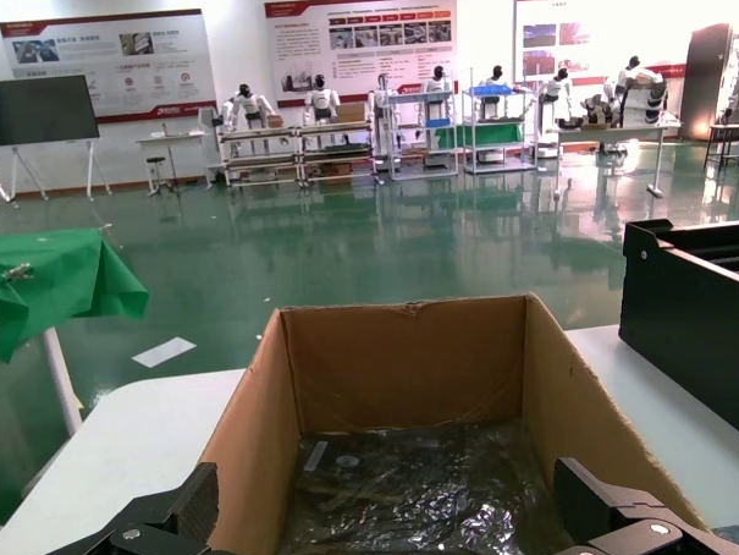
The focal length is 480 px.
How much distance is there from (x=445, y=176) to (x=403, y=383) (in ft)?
20.814

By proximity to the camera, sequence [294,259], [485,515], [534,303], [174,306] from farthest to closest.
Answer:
[294,259], [174,306], [534,303], [485,515]

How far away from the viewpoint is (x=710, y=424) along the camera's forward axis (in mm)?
489

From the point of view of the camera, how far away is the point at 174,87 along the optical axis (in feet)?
21.759

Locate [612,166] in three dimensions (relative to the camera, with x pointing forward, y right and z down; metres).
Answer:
(6.148, 3.147, -1.431)

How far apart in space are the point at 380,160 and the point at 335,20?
2.011 metres

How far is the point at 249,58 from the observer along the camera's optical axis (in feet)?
21.715

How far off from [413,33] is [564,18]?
6.936 ft

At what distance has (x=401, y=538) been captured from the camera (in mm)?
363

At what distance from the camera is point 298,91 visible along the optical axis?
6830 millimetres

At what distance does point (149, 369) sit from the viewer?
2.529m

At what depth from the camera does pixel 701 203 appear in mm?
4376

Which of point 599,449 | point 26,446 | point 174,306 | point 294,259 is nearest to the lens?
point 599,449

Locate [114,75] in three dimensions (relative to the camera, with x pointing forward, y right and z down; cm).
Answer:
(649.1, -350.4, -277.6)

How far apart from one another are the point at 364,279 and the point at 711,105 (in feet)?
20.115

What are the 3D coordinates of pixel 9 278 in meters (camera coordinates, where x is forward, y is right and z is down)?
(1.061, -0.806, 0.001)

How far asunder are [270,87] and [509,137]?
3403mm

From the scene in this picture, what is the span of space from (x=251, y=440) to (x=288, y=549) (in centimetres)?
10.2

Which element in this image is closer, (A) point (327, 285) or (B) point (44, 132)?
(A) point (327, 285)

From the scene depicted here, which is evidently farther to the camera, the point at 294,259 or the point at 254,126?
the point at 254,126

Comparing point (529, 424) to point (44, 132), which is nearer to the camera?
point (529, 424)

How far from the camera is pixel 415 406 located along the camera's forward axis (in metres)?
0.479

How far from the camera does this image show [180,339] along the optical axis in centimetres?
283.9
